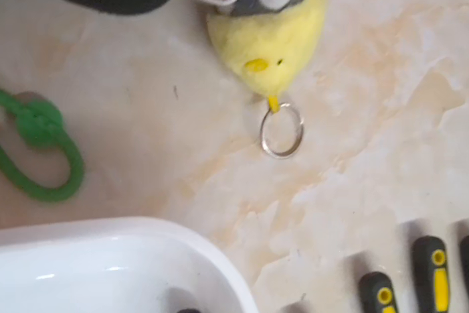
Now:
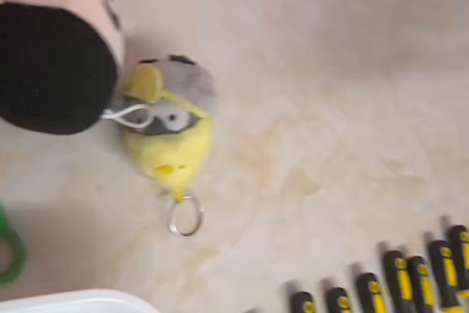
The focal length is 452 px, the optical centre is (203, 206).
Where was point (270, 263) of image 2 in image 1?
[389, 196]
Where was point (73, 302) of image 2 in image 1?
[128, 231]
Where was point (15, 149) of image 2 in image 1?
[73, 39]
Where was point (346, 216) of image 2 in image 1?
out of view
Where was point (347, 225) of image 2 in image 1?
out of view
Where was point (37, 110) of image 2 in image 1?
out of view
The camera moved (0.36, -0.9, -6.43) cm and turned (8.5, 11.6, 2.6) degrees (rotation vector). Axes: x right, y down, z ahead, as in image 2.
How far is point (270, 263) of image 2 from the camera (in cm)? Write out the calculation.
Match in image 1: (389, 196)
Lens distortion: small
With the camera's turn undone = (389, 196) rotated by (-8.5, -11.6, -2.6) degrees = (291, 256)
Shift in x = 291 - 270 = 21 px
Pixels from centre = 291 - 203 = 88 px
Depth = (focal length · move right - pixels from centre · move ahead) / shift = (452 · 0.36 - 88 · (-6.43)) / 21 = (162.72 - (-565.84)) / 21 = 728.56 / 21 = 34.7 cm
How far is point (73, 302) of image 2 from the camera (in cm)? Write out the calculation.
Match in image 1: (128, 231)
Lens distortion: small, but non-square pixels can throw off triangulation
Estimated depth ≈ 22.2 cm
